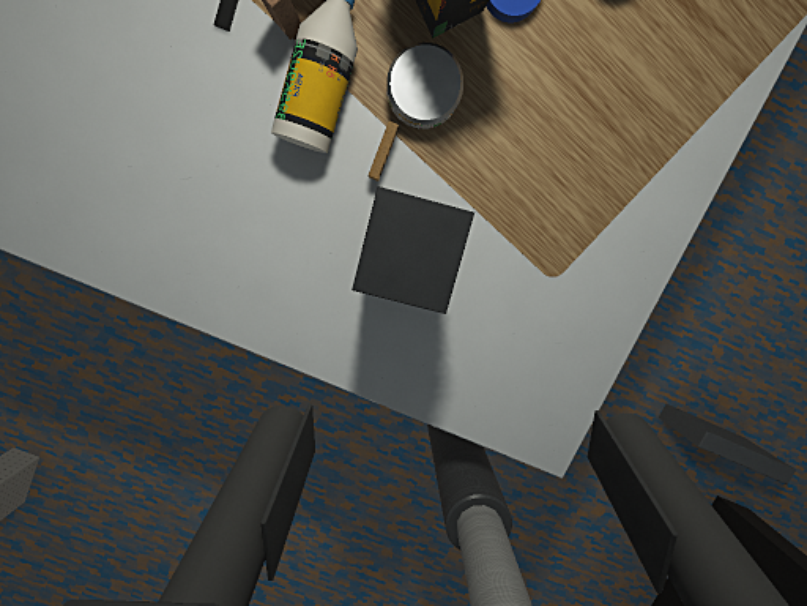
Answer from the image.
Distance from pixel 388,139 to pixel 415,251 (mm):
232 millimeters
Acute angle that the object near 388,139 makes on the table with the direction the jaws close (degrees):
69°
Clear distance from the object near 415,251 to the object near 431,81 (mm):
88 millimeters
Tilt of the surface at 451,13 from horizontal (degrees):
90°
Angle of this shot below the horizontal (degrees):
80°
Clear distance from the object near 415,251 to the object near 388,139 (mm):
20 millimeters
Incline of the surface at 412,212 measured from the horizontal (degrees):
0°
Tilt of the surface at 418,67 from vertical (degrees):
90°
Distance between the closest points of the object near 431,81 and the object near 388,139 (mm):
9 millimeters
